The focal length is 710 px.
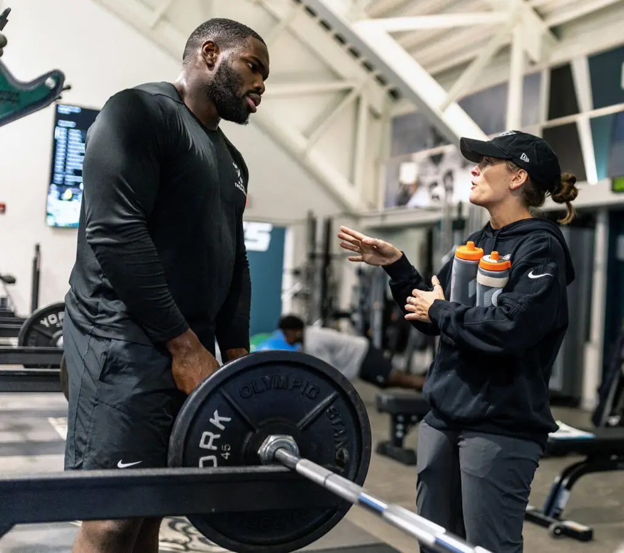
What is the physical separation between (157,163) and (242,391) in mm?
459

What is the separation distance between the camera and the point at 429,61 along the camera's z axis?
9023 mm

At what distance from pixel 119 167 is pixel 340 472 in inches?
27.0

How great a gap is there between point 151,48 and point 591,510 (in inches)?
119

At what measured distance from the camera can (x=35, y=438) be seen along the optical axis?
3959 millimetres

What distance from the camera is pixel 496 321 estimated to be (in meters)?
1.45

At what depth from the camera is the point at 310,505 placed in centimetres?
124

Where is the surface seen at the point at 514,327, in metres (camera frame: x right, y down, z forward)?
(0.41, 0.10, 1.44)

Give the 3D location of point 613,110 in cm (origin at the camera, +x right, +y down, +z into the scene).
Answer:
(276, -152, 652)

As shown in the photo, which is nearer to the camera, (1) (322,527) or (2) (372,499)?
(2) (372,499)

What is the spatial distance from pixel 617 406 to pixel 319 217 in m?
5.30

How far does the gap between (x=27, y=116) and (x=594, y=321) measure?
6245 millimetres

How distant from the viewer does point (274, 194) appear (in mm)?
9148

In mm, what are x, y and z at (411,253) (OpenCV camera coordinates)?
(1288, -293, 9242)

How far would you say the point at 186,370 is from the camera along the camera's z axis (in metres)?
1.35

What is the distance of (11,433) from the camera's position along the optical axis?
13.4 ft

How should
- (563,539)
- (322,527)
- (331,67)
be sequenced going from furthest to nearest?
1. (331,67)
2. (563,539)
3. (322,527)

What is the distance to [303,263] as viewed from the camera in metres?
9.30

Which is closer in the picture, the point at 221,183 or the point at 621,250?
the point at 221,183

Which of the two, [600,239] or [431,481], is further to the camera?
[600,239]

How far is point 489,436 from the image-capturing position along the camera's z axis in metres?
1.51

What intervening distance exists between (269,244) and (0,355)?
5837 millimetres

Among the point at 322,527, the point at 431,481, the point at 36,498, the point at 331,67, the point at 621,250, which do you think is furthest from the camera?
the point at 331,67
